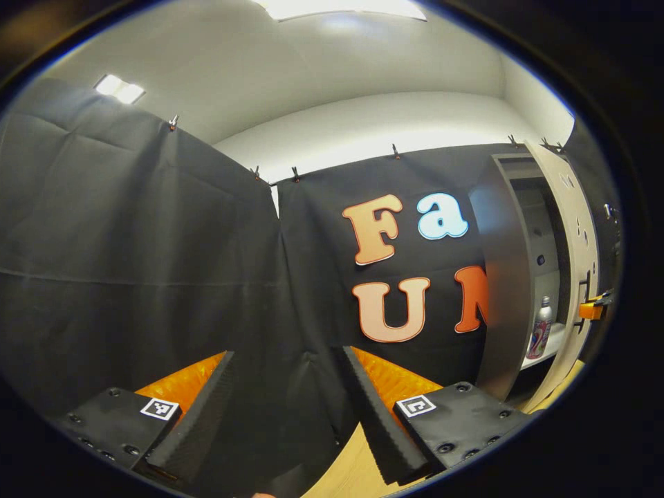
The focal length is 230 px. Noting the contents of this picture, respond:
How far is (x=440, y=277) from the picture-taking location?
2.847 ft

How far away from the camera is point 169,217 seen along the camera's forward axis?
0.454 meters

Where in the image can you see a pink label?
(539, 329)

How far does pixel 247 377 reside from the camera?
58.4 centimetres

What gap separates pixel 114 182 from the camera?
0.940 feet

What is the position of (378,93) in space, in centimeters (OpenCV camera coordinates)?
(58.8, -179.8, 171.4)

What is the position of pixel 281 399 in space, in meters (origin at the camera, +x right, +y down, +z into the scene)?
(-0.172, 0.708, 0.701)

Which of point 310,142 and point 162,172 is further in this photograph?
point 310,142

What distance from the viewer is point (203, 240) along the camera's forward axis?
569 millimetres

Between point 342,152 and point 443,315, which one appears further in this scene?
point 342,152

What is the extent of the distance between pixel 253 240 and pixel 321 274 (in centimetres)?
37.8

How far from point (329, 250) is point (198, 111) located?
208.5 cm

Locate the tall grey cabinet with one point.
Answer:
(503, 290)

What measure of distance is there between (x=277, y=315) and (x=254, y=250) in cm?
32.9

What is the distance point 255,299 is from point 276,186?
2.472ft

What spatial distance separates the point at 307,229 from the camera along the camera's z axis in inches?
43.40

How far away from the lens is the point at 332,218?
108.0cm

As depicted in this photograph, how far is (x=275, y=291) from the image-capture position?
36.57 inches

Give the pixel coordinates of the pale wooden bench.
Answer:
[340, 470]

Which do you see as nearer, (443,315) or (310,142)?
(443,315)
